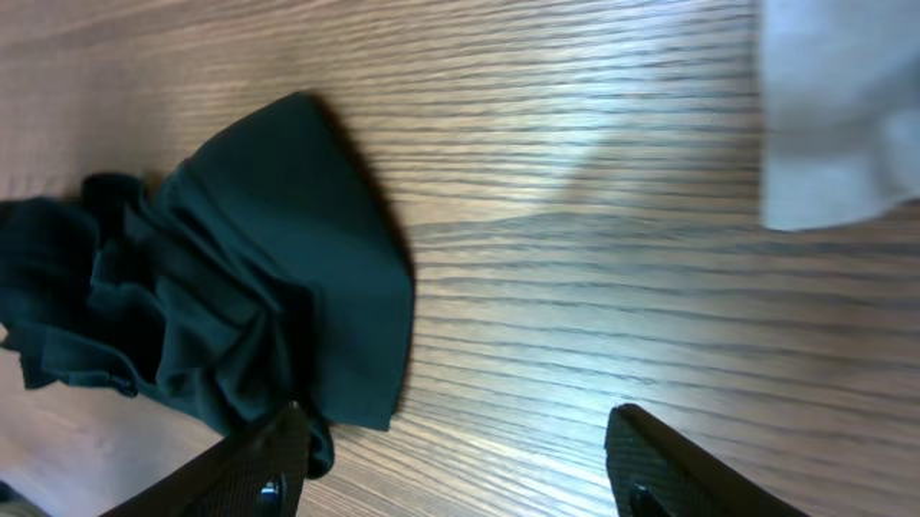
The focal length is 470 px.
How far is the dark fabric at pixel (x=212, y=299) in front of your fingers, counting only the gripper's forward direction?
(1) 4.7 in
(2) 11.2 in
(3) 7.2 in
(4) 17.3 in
(1)
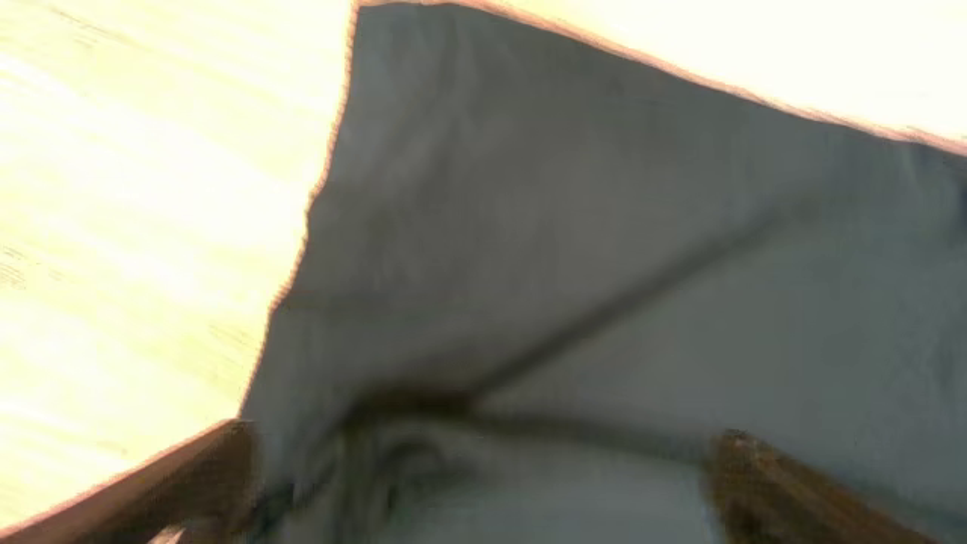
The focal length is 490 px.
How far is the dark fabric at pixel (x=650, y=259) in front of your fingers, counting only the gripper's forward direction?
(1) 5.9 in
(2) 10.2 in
(1)
